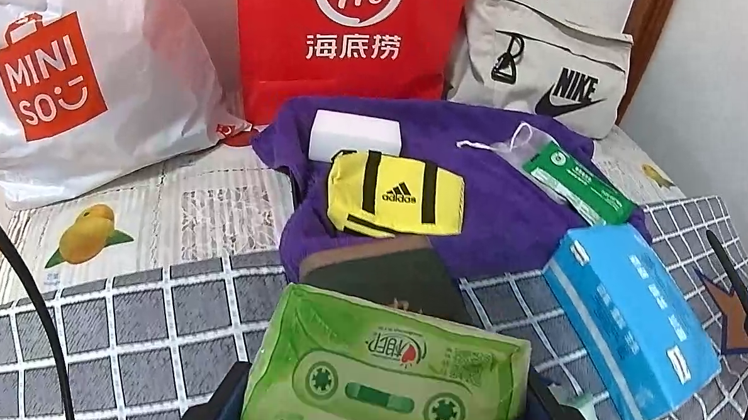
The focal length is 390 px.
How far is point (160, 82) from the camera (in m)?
0.246
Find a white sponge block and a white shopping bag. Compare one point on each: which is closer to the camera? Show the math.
White sponge block: pixel (338, 131), depth: about 32.4 cm
White shopping bag: pixel (90, 77), depth: about 19.5 cm
Compare the depths: 19.5 < 32.4
Answer: white shopping bag
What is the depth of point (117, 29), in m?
0.183
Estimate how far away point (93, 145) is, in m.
0.240
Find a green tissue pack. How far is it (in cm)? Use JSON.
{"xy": [394, 410], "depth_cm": 9.0}
